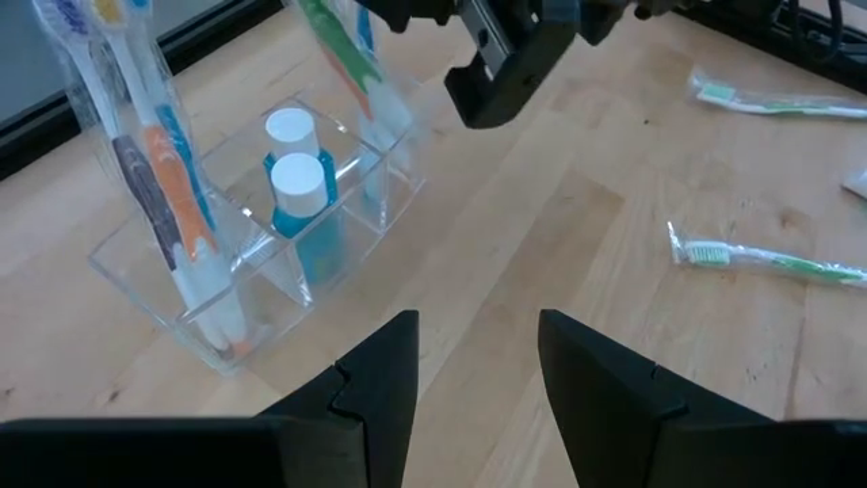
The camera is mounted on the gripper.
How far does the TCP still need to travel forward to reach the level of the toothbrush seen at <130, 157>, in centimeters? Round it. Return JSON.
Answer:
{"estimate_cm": 8}
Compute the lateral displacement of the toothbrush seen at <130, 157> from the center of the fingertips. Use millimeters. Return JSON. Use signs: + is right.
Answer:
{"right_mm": -131}
